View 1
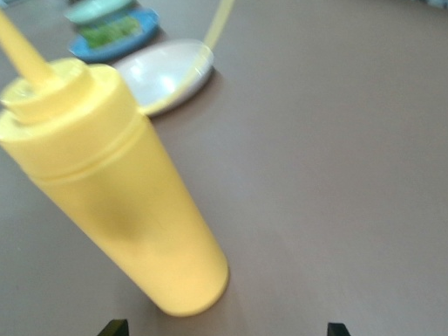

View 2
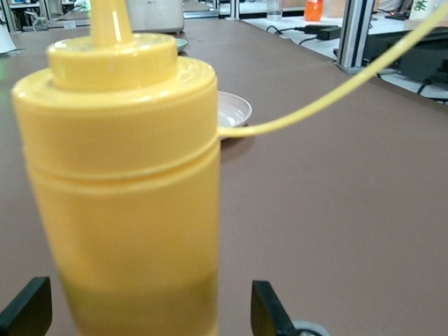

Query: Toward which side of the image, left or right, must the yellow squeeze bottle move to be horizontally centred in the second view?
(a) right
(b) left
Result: (a) right
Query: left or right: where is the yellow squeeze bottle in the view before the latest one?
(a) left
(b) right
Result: (a) left
